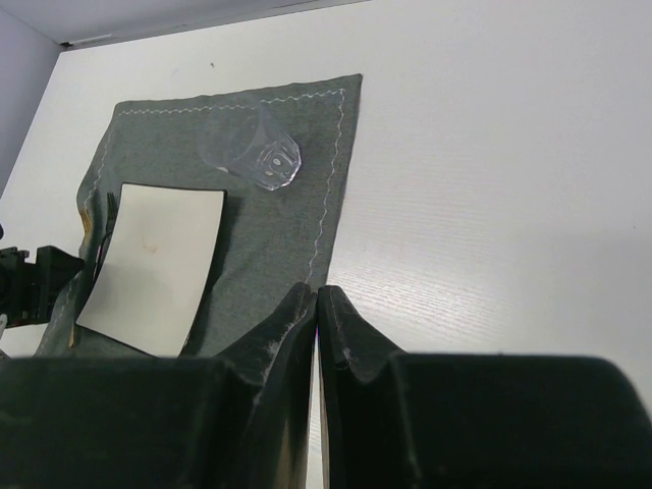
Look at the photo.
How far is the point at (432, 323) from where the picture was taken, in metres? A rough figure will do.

0.35 metres

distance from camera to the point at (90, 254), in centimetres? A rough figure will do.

62 centimetres

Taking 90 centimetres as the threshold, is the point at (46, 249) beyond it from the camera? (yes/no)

no

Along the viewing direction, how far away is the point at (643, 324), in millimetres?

281 millimetres

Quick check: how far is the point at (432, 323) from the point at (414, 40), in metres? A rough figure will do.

0.31 metres

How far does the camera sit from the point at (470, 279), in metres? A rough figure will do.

0.34 metres

